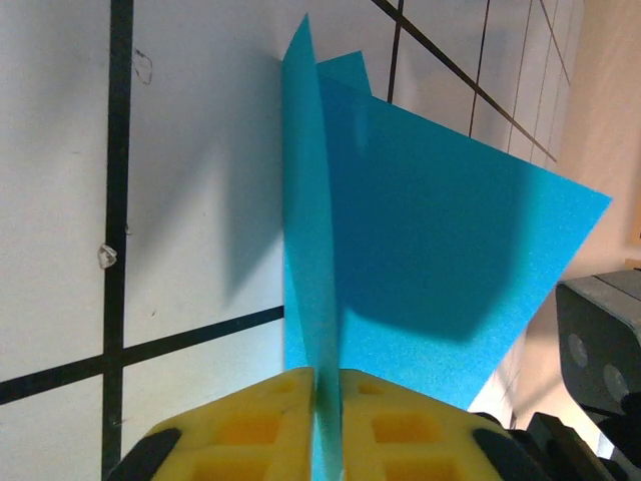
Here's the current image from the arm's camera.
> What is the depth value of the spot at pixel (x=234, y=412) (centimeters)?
7 centimeters.
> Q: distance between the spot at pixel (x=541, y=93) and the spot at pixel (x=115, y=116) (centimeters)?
41 centimeters.
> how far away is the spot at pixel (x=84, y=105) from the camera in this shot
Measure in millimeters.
66 millimeters.
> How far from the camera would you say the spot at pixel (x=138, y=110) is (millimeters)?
73 millimeters.
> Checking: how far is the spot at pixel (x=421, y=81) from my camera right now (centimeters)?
16 centimeters.
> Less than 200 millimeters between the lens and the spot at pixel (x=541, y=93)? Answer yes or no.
No.
